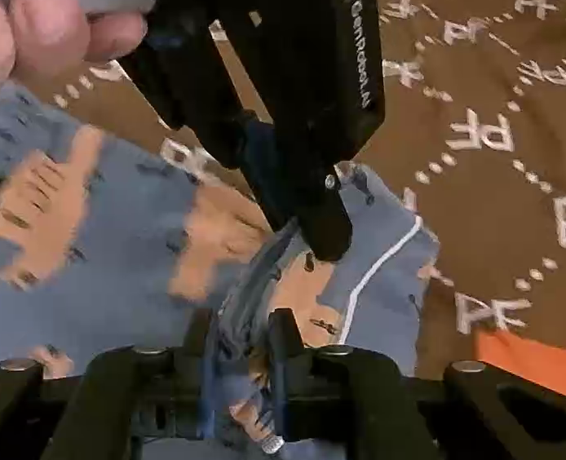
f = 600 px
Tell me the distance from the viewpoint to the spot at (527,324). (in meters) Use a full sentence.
Relative to the camera, the spot at (527,324) sits at a depth of 0.24 m.
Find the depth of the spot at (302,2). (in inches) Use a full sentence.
The depth of the spot at (302,2) is 5 in.
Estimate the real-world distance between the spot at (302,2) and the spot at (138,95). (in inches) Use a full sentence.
Measured in 3D, the distance from the spot at (302,2) to the spot at (138,95) is 8 in.
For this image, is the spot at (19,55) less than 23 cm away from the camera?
yes
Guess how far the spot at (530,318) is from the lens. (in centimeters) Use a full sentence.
The spot at (530,318) has a depth from the camera of 24 cm.
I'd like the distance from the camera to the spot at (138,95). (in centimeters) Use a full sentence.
The z-distance from the camera to the spot at (138,95) is 31 cm.
